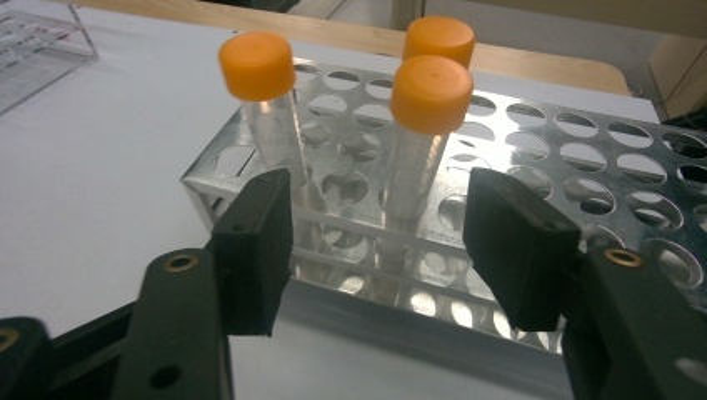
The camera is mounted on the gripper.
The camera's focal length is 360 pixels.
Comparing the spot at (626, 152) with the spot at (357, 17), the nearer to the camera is the spot at (626, 152).
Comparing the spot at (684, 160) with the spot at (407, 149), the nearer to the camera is the spot at (407, 149).
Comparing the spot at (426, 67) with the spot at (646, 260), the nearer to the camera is the spot at (646, 260).
